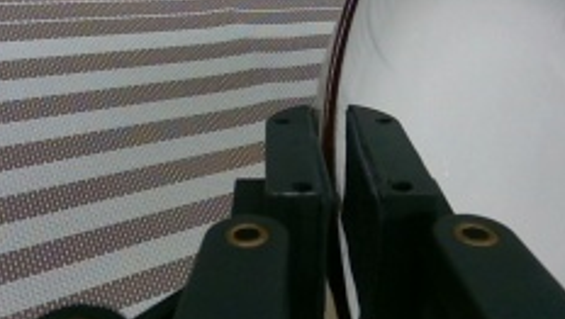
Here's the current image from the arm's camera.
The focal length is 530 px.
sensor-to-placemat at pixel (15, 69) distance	9.4 inches
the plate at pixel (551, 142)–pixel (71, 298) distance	7.2 inches
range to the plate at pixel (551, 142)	7.3 inches
